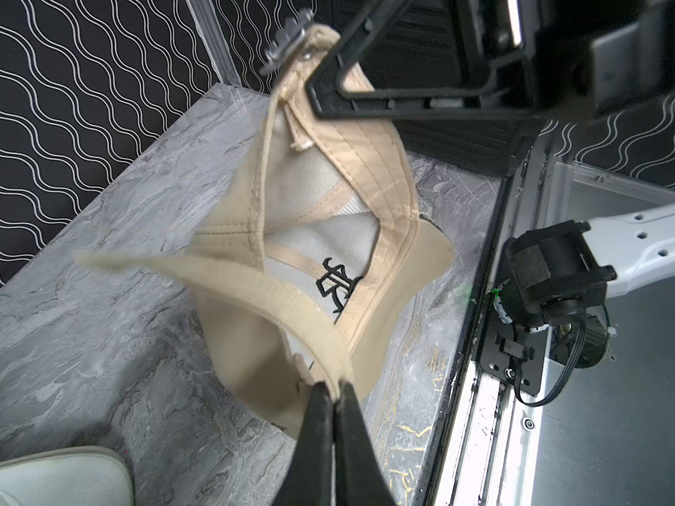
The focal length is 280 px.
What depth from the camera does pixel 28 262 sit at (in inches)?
19.59

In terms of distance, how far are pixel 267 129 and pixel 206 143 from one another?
57.8 cm

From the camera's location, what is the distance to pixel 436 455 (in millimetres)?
336

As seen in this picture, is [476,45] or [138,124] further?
[138,124]

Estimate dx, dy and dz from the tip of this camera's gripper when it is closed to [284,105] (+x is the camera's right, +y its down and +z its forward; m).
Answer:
(-0.022, -0.104, 0.020)

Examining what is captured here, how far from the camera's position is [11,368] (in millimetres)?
413

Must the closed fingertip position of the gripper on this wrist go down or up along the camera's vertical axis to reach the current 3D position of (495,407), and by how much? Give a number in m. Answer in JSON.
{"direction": "down", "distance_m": 0.126}

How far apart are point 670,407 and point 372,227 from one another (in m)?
0.424

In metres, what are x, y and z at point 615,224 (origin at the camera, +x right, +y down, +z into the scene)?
(0.267, -0.026, 0.272)

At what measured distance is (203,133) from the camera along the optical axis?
2.032 ft

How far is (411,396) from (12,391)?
54.5 cm

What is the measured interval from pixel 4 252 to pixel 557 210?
929 mm

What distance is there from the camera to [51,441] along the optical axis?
36.8cm

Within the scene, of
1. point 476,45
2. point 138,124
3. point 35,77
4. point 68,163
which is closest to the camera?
point 476,45

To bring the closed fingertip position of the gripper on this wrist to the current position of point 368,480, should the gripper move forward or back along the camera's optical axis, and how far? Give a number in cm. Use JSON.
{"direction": "back", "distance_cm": 3.6}

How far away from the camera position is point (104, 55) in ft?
1.665

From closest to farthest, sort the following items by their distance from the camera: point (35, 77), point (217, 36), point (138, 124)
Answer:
point (35, 77), point (138, 124), point (217, 36)

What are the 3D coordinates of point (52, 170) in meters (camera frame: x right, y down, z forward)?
(-0.513, -0.139, 0.498)

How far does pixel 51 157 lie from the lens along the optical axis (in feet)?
1.615

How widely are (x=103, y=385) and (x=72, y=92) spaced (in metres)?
0.470

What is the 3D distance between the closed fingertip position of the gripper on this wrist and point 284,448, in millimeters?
309

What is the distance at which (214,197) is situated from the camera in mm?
531

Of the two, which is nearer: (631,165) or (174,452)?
(174,452)

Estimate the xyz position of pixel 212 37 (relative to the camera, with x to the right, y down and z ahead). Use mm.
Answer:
(-305, -493, 666)

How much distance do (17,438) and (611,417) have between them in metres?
0.724

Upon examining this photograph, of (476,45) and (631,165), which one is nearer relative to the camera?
(476,45)

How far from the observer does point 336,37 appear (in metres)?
0.112
